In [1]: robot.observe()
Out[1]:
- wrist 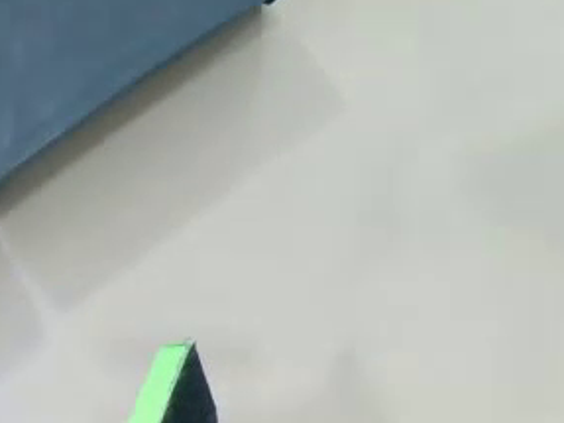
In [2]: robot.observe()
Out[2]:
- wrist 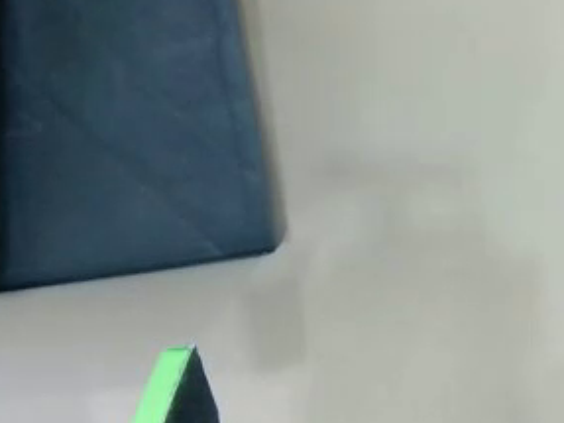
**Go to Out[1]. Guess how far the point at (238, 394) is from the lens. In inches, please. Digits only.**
15.8

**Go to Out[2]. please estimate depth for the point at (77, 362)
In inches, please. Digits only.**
16.4

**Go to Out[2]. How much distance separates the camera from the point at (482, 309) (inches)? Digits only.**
15.5

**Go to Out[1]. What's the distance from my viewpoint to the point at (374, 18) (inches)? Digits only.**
18.1

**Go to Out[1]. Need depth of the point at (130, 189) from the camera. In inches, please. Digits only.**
16.6

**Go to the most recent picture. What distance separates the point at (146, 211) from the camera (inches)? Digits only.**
13.8

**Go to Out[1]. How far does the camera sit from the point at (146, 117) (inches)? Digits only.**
17.0

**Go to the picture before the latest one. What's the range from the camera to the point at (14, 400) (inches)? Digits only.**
15.3

